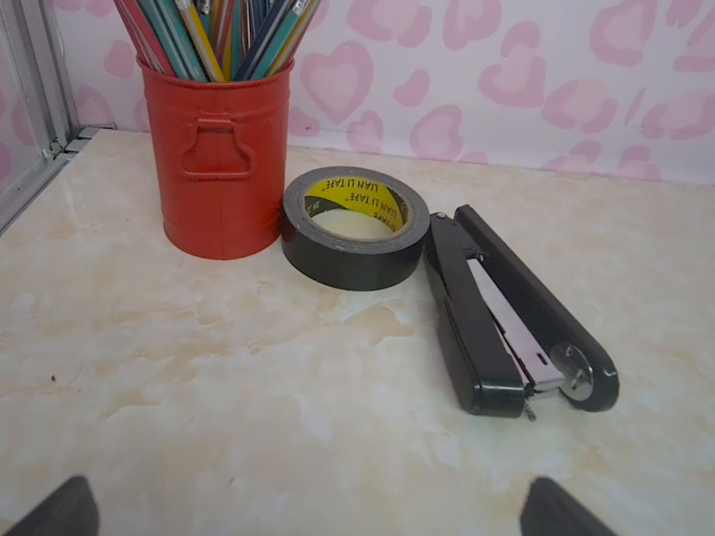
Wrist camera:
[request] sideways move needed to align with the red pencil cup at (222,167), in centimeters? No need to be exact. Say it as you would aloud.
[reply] left: five centimetres
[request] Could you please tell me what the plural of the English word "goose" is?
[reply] Geese
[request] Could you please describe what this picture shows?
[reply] A red metal cup full of pencils, a roll of black tape and an open black stapler sit on a beige marbled surface, in front of a wall with pink hearts.
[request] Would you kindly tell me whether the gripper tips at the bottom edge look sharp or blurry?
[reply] They look blurry.
